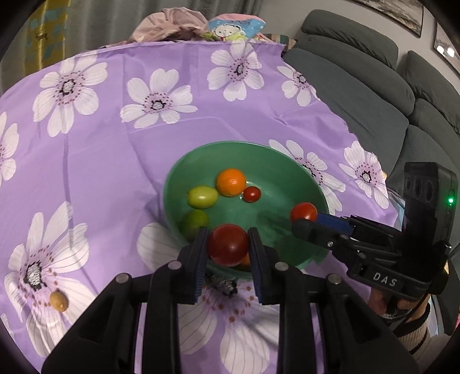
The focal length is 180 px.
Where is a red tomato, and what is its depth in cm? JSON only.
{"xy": [228, 244], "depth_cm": 10.3}
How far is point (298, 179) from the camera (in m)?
0.257
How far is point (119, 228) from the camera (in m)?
0.186
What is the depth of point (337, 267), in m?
0.226
